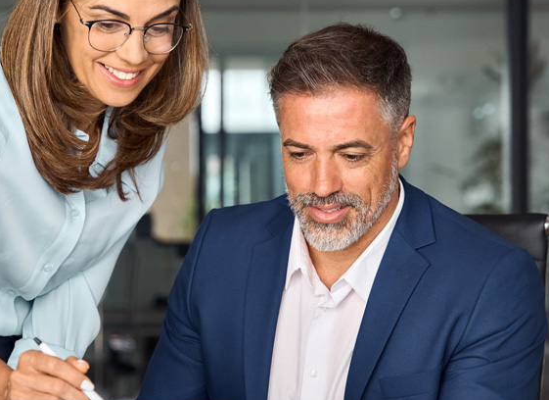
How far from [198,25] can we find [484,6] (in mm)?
3434

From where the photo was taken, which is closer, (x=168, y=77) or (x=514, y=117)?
(x=168, y=77)

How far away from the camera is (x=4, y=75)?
157 cm

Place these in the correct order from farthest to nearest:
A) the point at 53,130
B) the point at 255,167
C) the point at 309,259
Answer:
the point at 255,167 > the point at 309,259 > the point at 53,130

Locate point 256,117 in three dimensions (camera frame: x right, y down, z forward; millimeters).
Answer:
(-77, -350, 4758)

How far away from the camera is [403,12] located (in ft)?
16.0

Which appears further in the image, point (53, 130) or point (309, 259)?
point (309, 259)

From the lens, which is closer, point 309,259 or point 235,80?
point 309,259

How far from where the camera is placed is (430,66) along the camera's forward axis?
4.89 metres

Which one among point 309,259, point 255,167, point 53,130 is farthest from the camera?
point 255,167

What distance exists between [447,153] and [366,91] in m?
3.10

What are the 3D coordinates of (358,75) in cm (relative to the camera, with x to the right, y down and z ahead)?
(13, -20, 184)

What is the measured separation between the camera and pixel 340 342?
187 cm

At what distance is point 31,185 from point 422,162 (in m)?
3.42

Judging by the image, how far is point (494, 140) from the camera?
4926 mm

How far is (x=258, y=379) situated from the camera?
5.97 feet

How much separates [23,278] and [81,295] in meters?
0.12

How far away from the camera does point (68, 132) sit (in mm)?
1579

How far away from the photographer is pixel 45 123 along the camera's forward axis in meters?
1.54

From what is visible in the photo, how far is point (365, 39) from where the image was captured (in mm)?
1858

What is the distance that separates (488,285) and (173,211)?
10.1 ft

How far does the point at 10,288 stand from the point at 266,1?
10.8 ft

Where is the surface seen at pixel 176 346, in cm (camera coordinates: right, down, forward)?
(-17, 25, 193)
